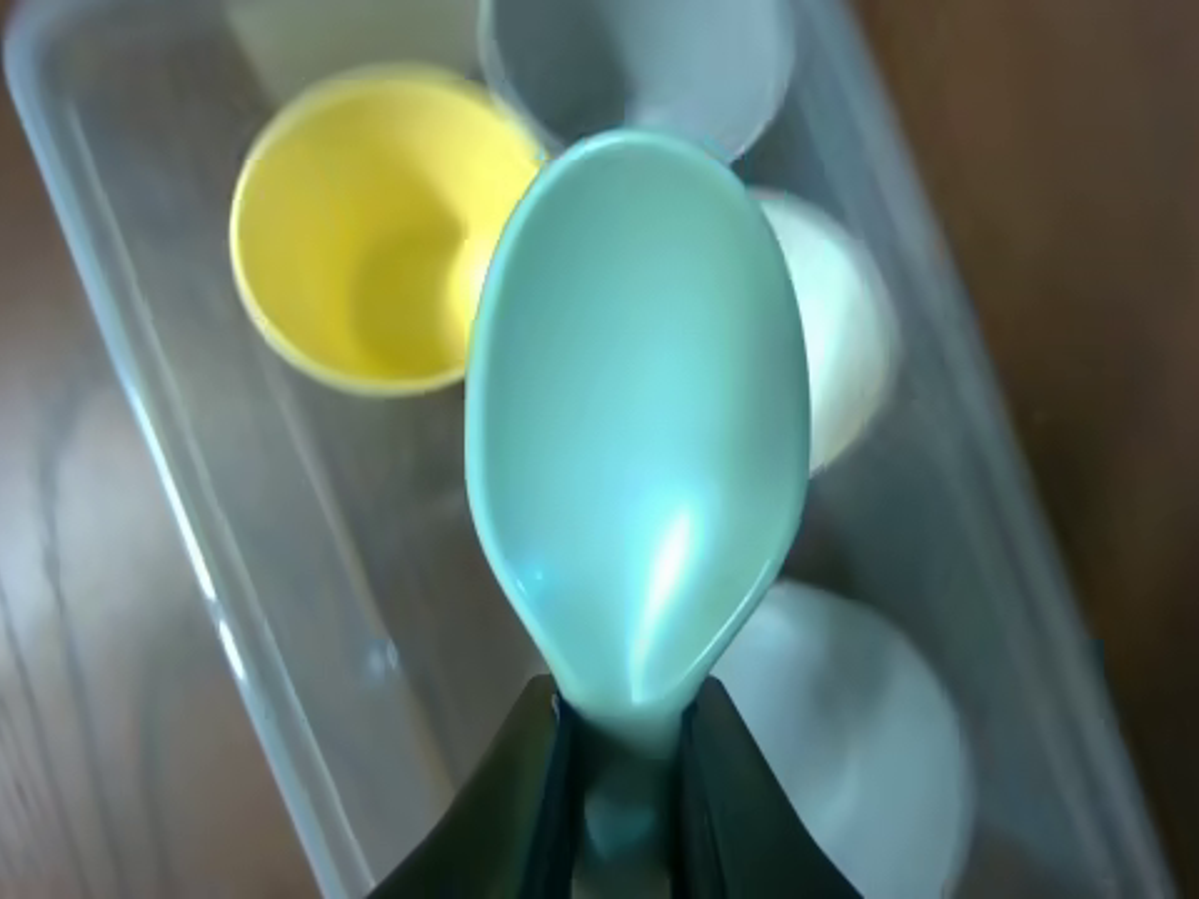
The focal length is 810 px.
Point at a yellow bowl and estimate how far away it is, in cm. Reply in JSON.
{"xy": [388, 171], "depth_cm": 21.4}
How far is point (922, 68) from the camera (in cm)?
30.6
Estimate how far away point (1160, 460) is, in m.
0.32
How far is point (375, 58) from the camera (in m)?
0.28
